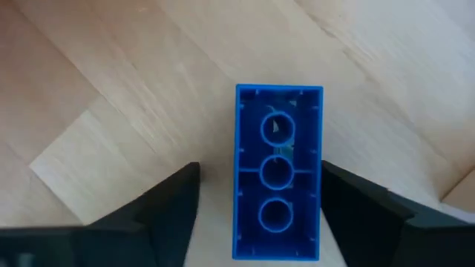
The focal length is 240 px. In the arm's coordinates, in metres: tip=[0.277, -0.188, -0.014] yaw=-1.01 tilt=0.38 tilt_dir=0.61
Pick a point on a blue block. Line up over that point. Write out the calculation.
Blue block: pixel (277, 141)
Where the gripper would land: (259, 172)
Offset right in the image ≈ 0.005 m
Offset up in the image ≈ 0.015 m
Image right, in the arm's axes = (cos(yaw), sin(yaw)) = (cos(-1.01), sin(-1.01)) = (0.532, -0.847)
Image up, in the arm's axes = (-sin(yaw), cos(yaw)) = (0.847, 0.532)
Move = offset right × image right + offset up × image up = 0.005 × (0.532, -0.847) + 0.015 × (0.847, 0.532) = (0.015, 0.004) m
Target = tip + move = (0.277, -0.188) + (0.015, 0.004) = (0.292, -0.184) m
Distance to move = √(0.015² + 0.004²) = 0.016 m
Lined up already (within 0.02 m)? 0.016 < 0.02, so yes
